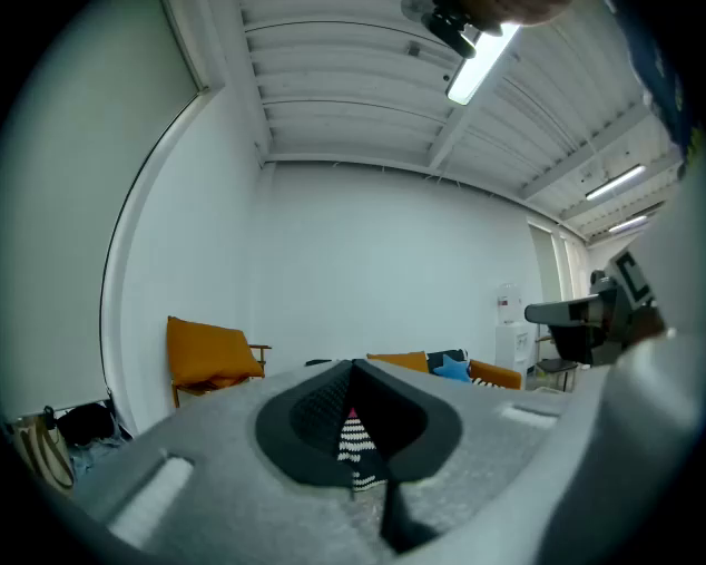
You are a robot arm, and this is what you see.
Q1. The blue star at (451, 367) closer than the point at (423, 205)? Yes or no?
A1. Yes.

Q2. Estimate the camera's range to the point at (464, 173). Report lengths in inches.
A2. About 68.8 in.

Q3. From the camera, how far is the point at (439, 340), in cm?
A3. About 155.9 cm.

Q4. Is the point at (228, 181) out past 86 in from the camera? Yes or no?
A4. No.

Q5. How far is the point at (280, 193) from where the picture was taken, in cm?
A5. About 164.4 cm.

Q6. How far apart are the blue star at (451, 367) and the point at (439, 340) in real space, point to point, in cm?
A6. About 29.6 cm.

